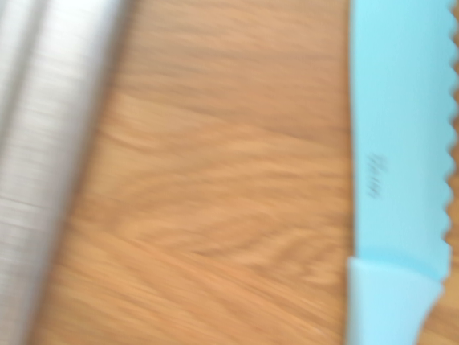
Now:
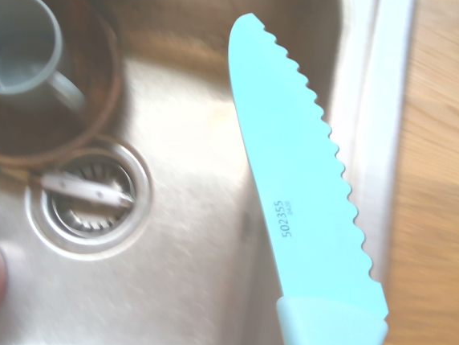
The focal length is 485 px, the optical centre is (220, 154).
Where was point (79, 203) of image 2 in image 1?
out of view
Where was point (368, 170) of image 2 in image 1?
out of view
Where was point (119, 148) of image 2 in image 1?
out of view
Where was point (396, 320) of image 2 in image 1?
[133, 53]
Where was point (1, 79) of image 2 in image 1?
out of view
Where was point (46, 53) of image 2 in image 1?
out of view
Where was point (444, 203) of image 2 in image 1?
out of view
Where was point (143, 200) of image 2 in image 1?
out of view
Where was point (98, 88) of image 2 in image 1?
out of view
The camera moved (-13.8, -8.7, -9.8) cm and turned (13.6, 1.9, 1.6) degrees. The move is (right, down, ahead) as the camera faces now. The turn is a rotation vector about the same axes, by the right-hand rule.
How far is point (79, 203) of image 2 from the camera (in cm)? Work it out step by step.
Match in image 1: out of view, so can't triangulate
Estimated depth ≈ 48.8 cm
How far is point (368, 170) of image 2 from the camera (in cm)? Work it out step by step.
Match in image 1: out of view, so can't triangulate
Estimated depth ≈ 28.3 cm
